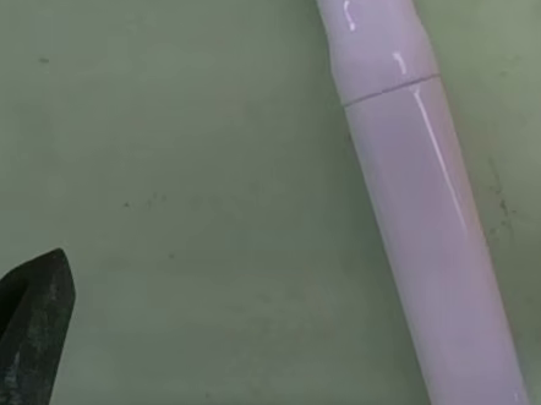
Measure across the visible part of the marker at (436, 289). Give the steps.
Physical size ≈ 1.5 cm
Endpoints: (400, 300), (493, 273)
Size in pixels = √((493 − 400)² + (300 − 273)²) = 97 px
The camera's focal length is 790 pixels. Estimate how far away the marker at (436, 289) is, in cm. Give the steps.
Distance from the camera = focal length × physical size ÷ size in pixels = 790 × 1.5 ÷ 97 = 12.2 cm
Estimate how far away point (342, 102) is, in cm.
13.2
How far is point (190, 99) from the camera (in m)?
0.134
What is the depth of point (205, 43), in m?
0.132
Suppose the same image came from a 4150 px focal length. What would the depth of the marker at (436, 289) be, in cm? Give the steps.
Distance from the camera = focal length × physical size ÷ size in pixels = 4150 × 1.5 ÷ 97 = 64.2 cm
